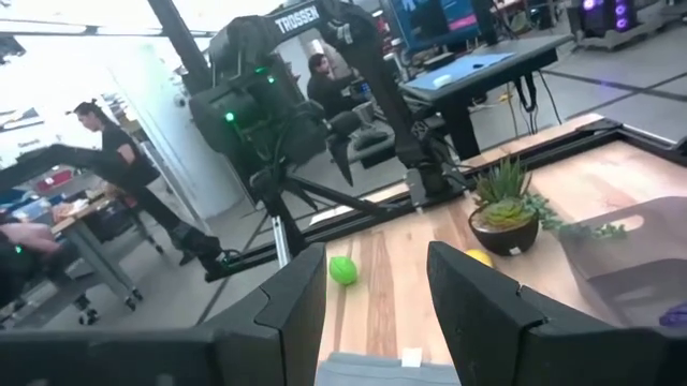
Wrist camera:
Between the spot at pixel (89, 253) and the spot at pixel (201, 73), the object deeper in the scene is the spot at pixel (89, 253).
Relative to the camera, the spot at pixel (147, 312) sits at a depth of 2.99 meters.
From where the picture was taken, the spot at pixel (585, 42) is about 4.20 meters away.
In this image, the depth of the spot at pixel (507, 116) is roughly 3.36 meters.
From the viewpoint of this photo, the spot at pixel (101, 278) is 3.18 meters away.
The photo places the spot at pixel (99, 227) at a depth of 3.51 meters.
